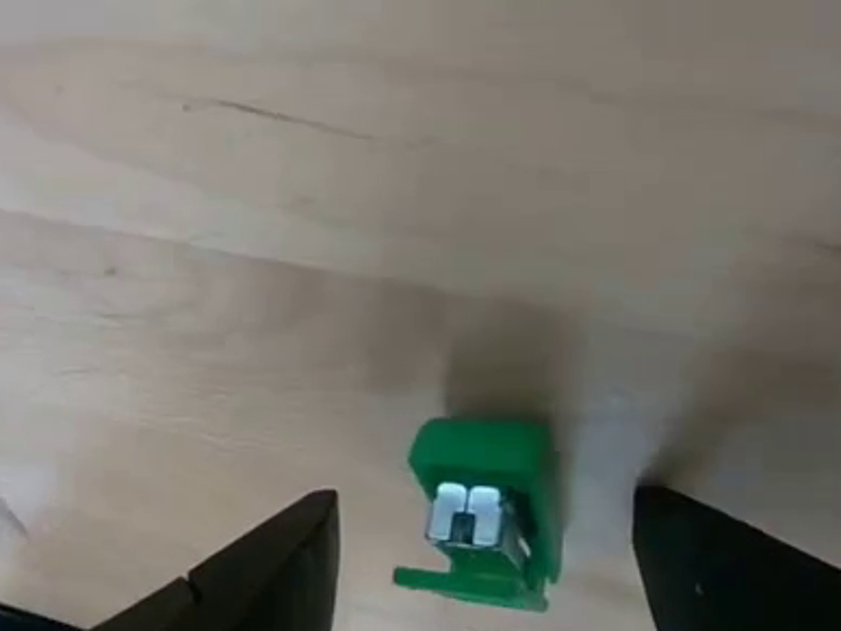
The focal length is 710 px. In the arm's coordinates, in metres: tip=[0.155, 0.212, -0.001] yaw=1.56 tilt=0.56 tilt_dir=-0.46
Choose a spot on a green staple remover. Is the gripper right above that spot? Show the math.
Green staple remover: at (480, 510)
Where the gripper would land: (487, 515)
Error right in the image: about -0.001 m
Error up in the image: about 0.009 m
Image right, in the arm's axes = (cos(yaw), sin(yaw)) = (cos(1.56), sin(1.56)) = (0.011, 1.000)
Image up, in the arm's axes = (-sin(yaw), cos(yaw)) = (-1.000, 0.011)
Move = error right * image right + error up * image up = -0.001 * (0.011, 1.000) + 0.009 * (-1.000, 0.011) = (-0.009, -0.001) m
Goal = tip + move = (0.155, 0.212) + (-0.009, -0.001) = (0.146, 0.211) m
Length of the move = sqrt((-0.009)^2 + (-0.001)^2) = 0.009 m
Lined up (within 0.02 m)? 0.009 < 0.02, so yes
